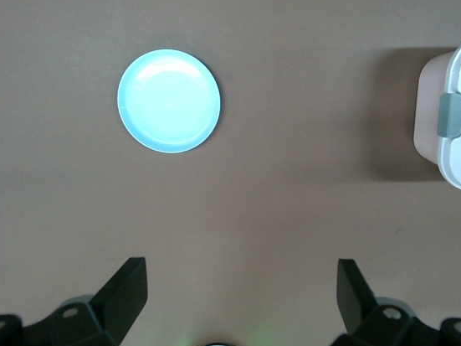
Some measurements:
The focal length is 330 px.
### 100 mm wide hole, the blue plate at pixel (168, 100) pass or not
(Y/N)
N

